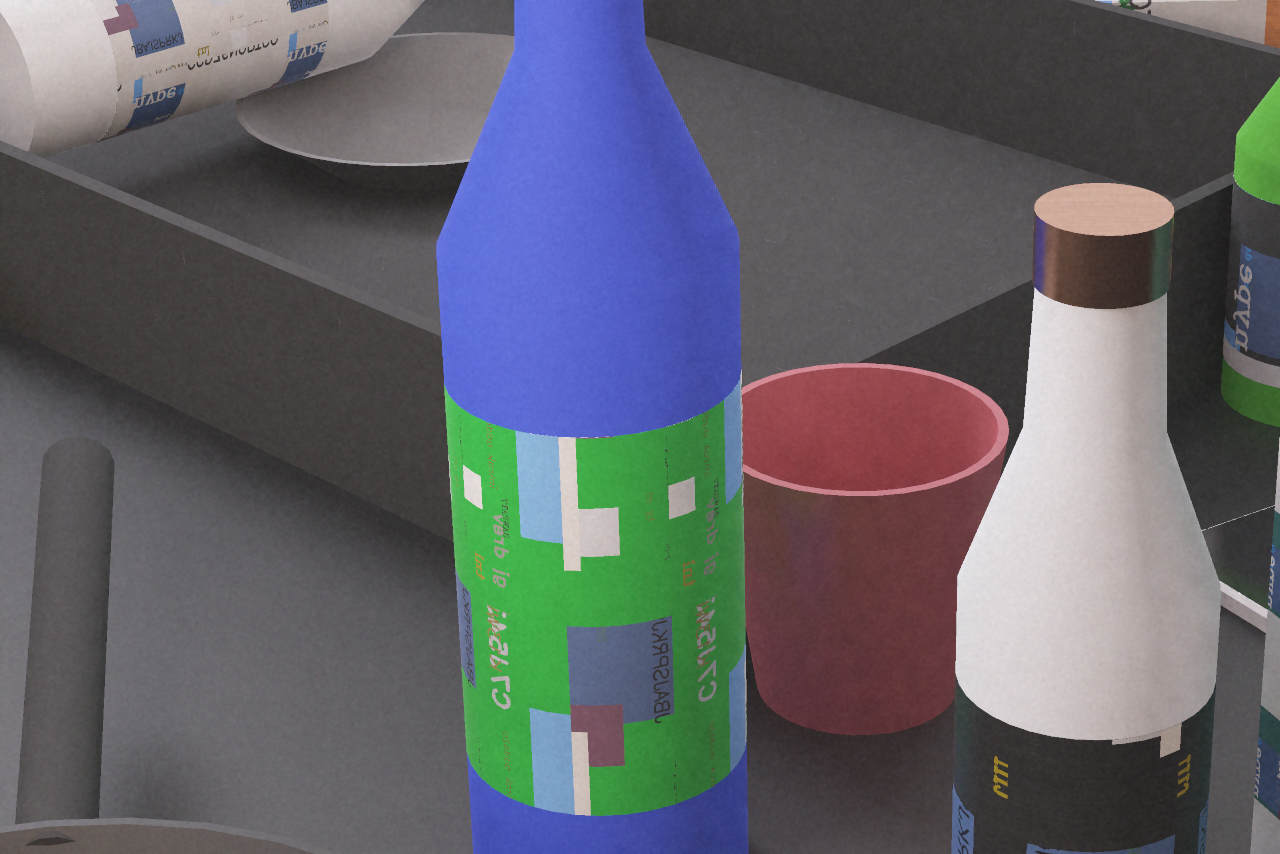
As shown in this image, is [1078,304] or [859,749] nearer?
[1078,304]

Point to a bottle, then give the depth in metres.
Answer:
(1089, 569), 0.686 metres

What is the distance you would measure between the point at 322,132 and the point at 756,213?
20.8 cm

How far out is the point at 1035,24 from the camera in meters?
1.30

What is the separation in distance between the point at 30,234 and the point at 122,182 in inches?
6.42

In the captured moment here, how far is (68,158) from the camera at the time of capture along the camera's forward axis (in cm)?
134.9

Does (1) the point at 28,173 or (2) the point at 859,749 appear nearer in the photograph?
(2) the point at 859,749

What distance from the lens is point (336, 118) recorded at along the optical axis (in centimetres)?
136.9

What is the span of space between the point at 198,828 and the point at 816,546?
0.638ft

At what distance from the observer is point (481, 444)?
0.78 m

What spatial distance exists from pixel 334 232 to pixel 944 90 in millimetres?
276

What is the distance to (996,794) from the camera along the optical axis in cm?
71.6

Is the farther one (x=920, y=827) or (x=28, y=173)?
(x=28, y=173)

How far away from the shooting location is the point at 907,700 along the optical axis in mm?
914

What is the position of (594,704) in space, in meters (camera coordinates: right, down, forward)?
(-0.012, 0.071, 0.797)

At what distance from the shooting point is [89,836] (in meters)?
0.81

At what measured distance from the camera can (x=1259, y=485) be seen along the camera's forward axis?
1053 mm

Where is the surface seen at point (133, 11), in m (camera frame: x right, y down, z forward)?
(-0.204, -0.168, 1.258)
